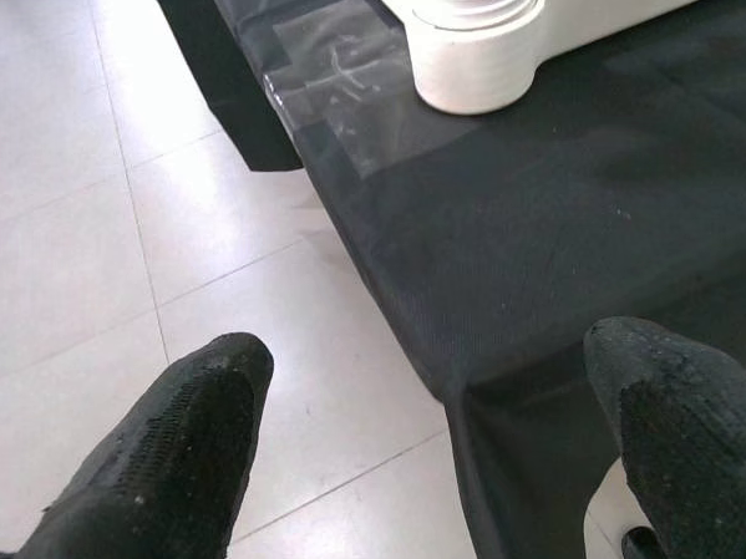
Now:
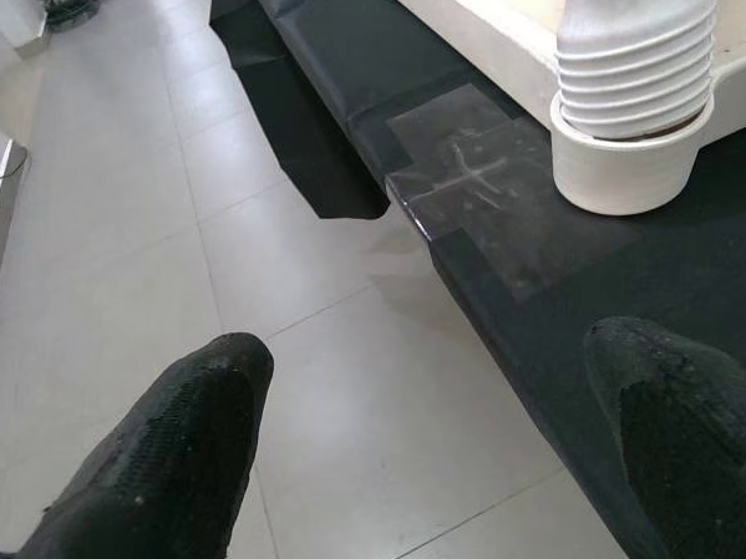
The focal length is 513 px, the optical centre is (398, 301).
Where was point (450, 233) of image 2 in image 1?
[313, 123]
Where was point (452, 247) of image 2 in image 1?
[312, 135]
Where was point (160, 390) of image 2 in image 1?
on the gripper
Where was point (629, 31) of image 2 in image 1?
out of view
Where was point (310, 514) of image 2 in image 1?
hidden
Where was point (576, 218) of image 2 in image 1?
[430, 110]
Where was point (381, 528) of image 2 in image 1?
[303, 470]
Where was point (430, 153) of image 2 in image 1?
[308, 55]
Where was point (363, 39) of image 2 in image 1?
out of view
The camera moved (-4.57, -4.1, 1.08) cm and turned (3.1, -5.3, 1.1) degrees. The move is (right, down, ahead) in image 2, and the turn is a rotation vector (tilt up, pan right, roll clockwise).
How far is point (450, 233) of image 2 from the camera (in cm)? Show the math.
In image 1: (313, 123)
Lens distortion: small
Without the rotation = (313, 123) rotated by (-3.1, 5.3, -1.1) degrees = (359, 157)
Parallax in x = 359 - 450 = -91 px
Pixels from centre = 359 - 398 = -39 px
Depth = (focal length × move right - pixels from centre × move ahead) / parallax = (513 × (-4.57) - (-39) × 1.08) / (-91) = (-2344.41 - (-42.12)) / (-91) = -2302.29 / (-91) = 25.3 cm
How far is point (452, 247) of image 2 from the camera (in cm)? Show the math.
In image 1: (312, 135)
Lens distortion: small
Without the rotation = (312, 135) rotated by (-3.1, 5.3, -1.1) degrees = (358, 168)
Parallax in x = 358 - 452 = -94 px
Pixels from centre = 358 - 398 = -40 px
Depth = (focal length × move right - pixels from centre × move ahead) / parallax = (513 × (-4.57) - (-40) × 1.08) / (-94) = (-2344.41 - (-43.2)) / (-94) = -2301.21 / (-94) = 24.5 cm
